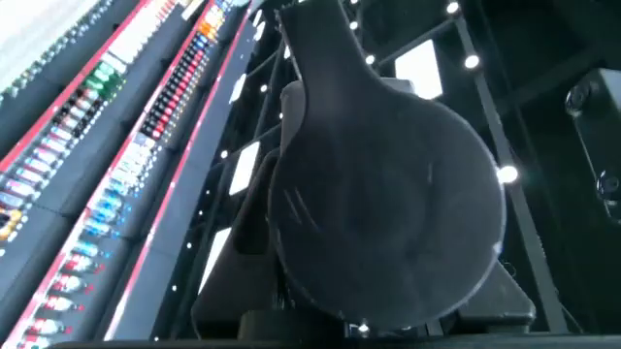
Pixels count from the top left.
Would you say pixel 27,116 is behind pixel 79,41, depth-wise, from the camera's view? No
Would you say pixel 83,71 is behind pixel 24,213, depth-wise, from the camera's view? Yes
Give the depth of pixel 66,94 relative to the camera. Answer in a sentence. From where the picture was taken, pixel 66,94 is about 2.01 meters away.
